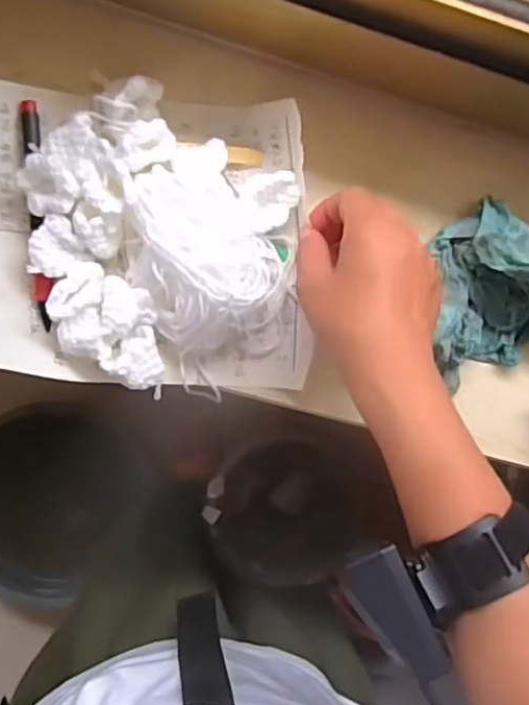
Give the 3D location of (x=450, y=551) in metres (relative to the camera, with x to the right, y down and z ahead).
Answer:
(0.093, 0.099, 0.321)

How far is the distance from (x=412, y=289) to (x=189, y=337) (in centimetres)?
14.4

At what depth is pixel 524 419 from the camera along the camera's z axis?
1.554 feet

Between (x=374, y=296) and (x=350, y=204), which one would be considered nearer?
(x=374, y=296)

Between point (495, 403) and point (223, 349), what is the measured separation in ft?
0.67

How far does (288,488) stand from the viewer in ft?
4.52

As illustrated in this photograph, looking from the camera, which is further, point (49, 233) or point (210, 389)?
point (210, 389)

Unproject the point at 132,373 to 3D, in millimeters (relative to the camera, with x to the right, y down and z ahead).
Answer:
(-83, 14, 415)

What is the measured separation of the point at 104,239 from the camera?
0.40m

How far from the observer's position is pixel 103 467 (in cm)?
126.7

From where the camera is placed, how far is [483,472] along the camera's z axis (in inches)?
13.30

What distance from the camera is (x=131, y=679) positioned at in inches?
17.39

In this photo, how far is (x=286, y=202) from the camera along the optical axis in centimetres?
41.5

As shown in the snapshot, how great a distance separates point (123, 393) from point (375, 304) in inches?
38.20

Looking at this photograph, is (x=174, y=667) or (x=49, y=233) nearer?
(x=49, y=233)

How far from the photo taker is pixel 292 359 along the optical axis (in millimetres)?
440

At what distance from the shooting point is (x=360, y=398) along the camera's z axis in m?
0.35

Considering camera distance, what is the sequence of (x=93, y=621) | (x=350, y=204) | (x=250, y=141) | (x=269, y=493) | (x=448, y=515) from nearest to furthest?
(x=448, y=515)
(x=350, y=204)
(x=250, y=141)
(x=93, y=621)
(x=269, y=493)

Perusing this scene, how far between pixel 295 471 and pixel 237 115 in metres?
1.03

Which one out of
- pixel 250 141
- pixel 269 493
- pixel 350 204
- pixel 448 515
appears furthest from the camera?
pixel 269 493

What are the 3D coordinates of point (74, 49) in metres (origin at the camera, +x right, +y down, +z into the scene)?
(-0.136, -0.216, 0.476)

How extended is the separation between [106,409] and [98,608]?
626 mm

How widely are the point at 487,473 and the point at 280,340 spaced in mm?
163
